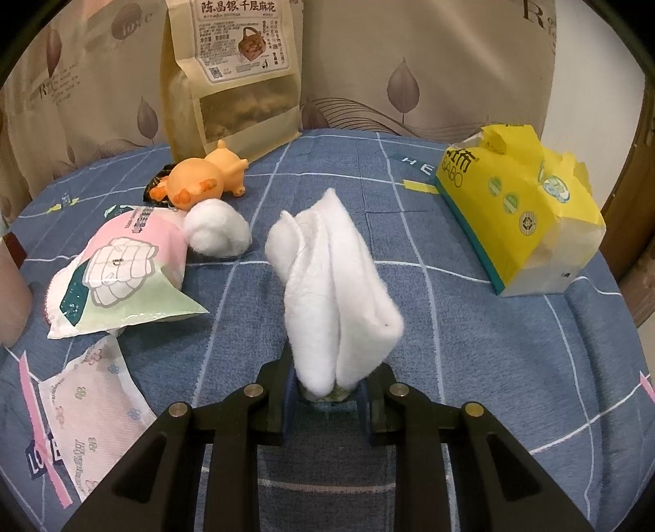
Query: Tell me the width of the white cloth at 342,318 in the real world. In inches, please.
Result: roughly 1.5 inches
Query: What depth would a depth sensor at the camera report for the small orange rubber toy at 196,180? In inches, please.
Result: 6.1 inches from the camera.
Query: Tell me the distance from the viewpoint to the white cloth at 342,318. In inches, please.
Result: Roughly 3.3 inches from the viewpoint.
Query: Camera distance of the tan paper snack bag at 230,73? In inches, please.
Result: The depth is 7.0 inches.
